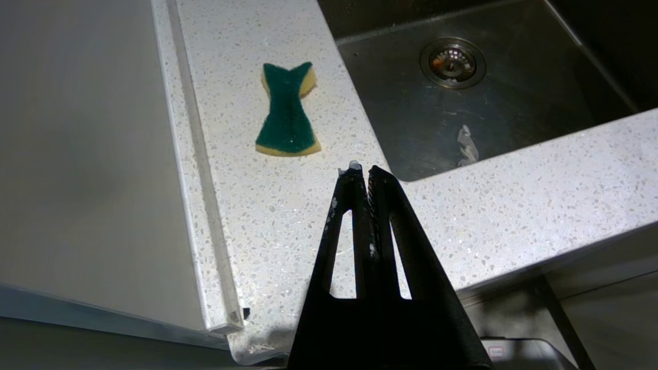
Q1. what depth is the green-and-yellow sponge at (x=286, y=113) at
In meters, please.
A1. 0.349 meters.

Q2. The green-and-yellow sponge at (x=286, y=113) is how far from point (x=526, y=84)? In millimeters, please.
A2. 489 millimeters.

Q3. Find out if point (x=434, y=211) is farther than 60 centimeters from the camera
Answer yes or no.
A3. No.

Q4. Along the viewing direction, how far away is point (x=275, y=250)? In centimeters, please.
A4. 30.0 centimeters.

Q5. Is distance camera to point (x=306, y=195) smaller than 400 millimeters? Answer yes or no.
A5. Yes.

